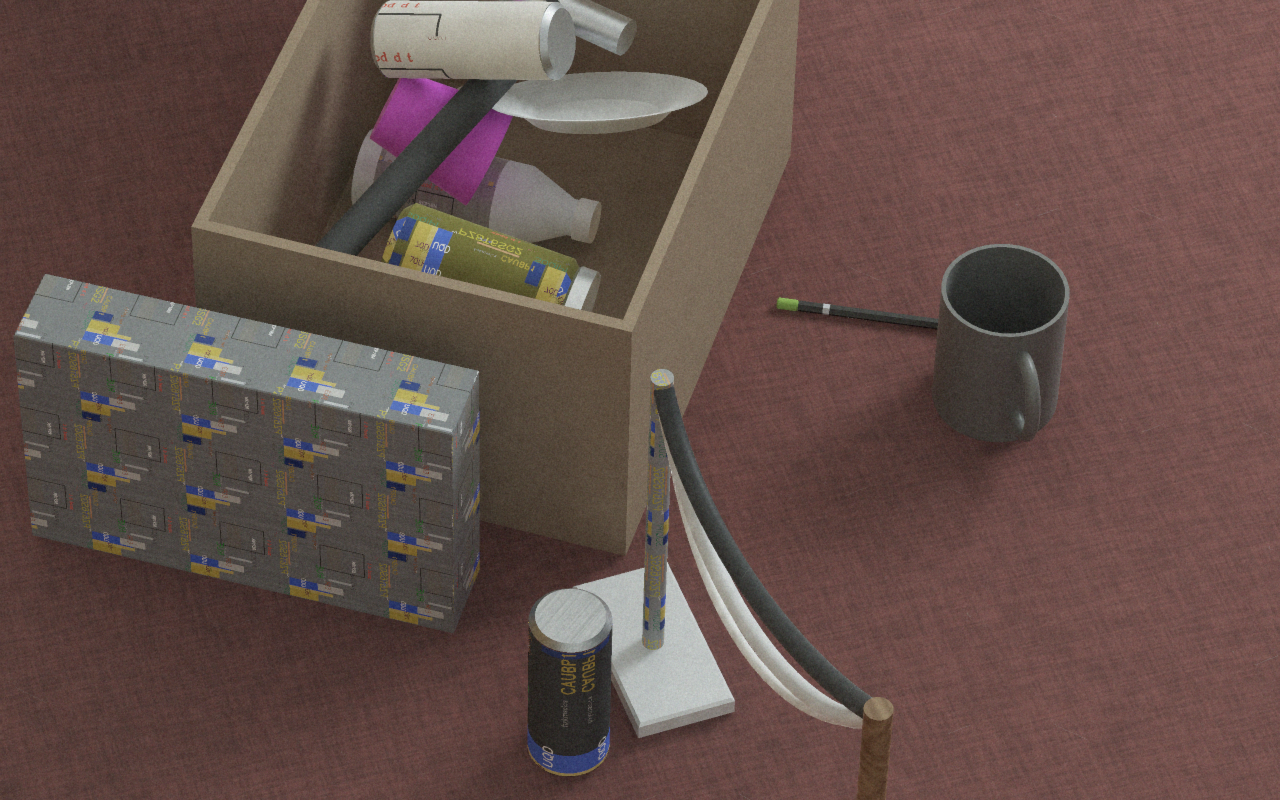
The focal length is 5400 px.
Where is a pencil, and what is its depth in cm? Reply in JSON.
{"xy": [857, 313], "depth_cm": 376.5}
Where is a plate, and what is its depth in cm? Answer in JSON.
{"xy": [600, 101], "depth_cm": 376.7}
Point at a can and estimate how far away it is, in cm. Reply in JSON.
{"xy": [473, 40], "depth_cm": 365.3}
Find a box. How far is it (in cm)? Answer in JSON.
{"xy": [250, 452], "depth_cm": 349.3}
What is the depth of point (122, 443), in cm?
352.3
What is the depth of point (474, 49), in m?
3.654
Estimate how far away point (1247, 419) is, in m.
3.715
